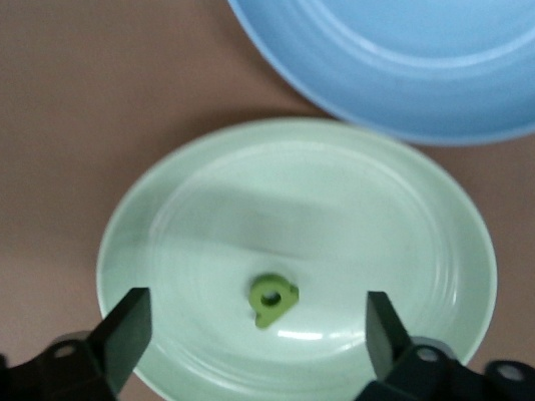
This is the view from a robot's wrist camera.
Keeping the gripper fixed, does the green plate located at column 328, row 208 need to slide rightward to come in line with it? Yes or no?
No.

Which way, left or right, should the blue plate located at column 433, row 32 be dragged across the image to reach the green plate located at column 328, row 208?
Left.

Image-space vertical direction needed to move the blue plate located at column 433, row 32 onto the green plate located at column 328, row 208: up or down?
Down.

